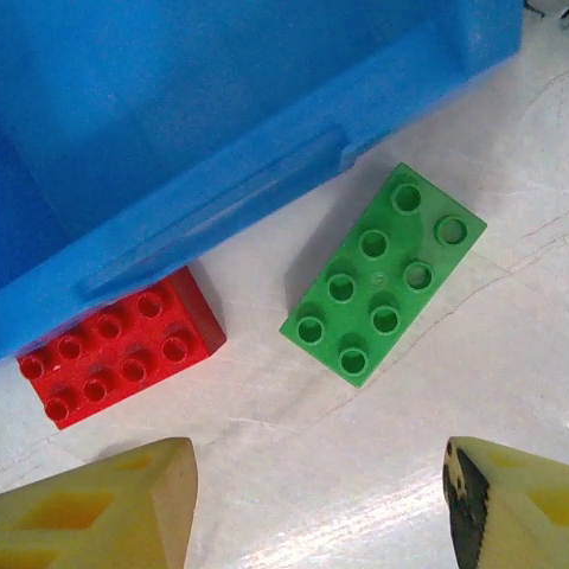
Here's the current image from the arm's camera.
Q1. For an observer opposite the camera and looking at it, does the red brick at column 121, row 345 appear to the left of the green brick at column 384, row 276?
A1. no

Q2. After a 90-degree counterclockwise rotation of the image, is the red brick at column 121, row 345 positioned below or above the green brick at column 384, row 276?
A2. below

